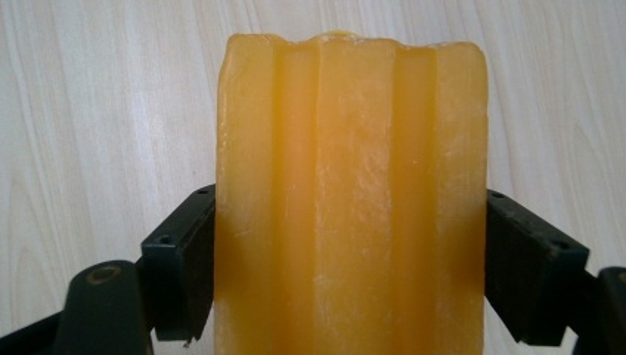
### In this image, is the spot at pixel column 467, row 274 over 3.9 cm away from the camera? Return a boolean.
True

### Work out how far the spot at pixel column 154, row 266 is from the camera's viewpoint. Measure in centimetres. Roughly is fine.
~6 cm

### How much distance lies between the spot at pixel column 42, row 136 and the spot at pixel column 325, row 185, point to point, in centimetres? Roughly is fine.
~20 cm

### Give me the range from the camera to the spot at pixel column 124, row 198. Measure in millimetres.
~190 mm

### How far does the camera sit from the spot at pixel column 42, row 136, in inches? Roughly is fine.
~7 in

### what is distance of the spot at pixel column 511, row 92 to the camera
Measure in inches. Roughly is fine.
~8 in

